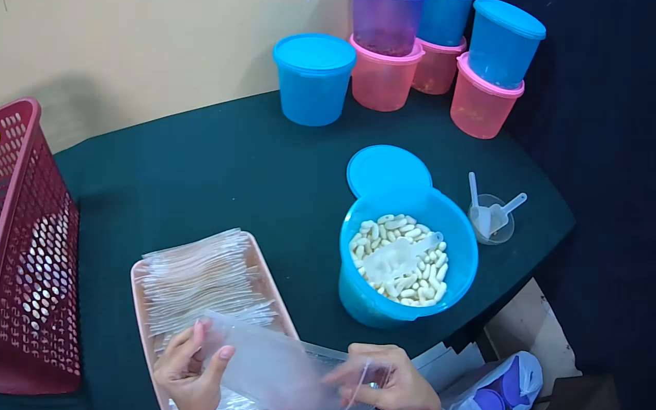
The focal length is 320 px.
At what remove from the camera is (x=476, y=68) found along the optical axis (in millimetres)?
723

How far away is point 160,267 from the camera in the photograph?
44.4 cm

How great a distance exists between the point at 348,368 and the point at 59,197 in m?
0.606

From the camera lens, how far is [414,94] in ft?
3.083

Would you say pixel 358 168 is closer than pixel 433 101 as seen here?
Yes

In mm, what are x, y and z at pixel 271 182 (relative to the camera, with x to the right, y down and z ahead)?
(-130, -53, 723)

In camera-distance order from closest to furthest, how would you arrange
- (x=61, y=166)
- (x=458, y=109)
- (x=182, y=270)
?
(x=182, y=270) → (x=61, y=166) → (x=458, y=109)

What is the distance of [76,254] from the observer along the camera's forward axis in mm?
506

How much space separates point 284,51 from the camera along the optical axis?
0.698 metres

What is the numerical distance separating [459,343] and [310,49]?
131.5 centimetres

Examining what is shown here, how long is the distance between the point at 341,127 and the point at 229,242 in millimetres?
477

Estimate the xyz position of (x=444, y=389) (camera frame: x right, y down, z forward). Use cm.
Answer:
(47.2, 71.3, 101.9)

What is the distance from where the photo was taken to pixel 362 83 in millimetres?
863

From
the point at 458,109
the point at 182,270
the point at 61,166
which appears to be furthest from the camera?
the point at 458,109

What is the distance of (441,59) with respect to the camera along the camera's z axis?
1052mm

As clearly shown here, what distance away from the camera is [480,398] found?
2.514ft

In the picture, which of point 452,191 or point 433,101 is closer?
point 452,191

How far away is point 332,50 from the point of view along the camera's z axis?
70.1 centimetres

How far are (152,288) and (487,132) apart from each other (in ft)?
2.995

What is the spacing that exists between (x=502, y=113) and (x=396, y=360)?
849 millimetres

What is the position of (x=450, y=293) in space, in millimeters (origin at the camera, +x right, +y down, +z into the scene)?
(194, 139, 457)

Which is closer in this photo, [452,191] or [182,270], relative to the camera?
[182,270]

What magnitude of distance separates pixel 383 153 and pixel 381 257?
0.323m
